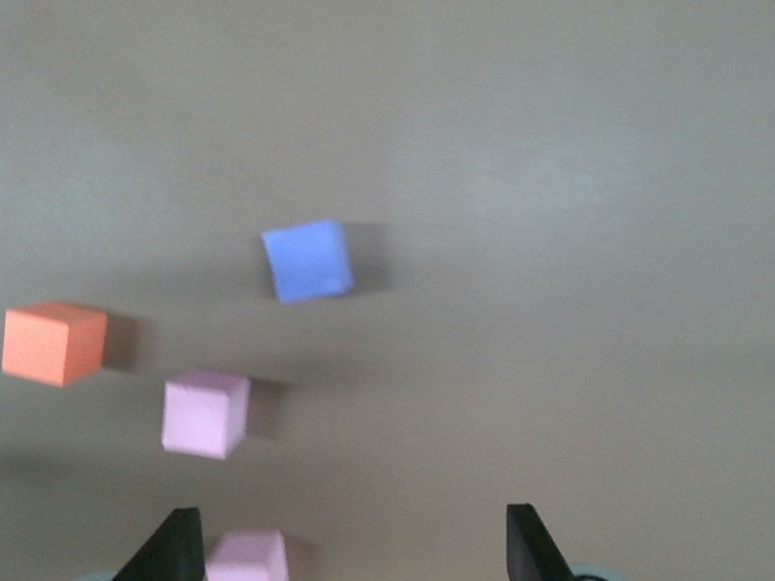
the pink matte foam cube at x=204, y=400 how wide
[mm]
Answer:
75 mm.
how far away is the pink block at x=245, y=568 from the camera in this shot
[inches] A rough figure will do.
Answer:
20 in.
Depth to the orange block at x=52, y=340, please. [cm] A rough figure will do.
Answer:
47 cm.
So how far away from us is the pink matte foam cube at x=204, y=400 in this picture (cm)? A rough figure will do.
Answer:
47 cm.
